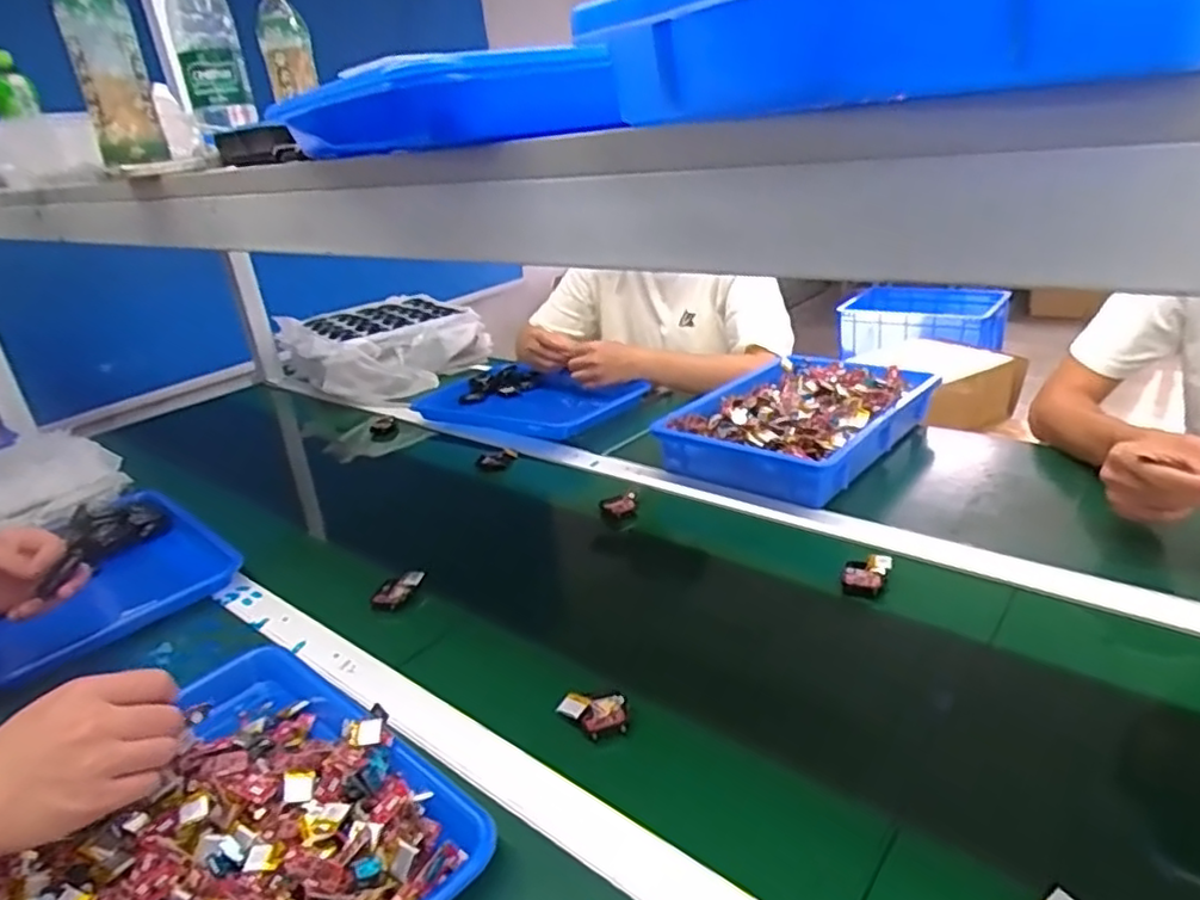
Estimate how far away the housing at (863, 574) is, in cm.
70.2
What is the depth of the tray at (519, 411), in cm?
124.4
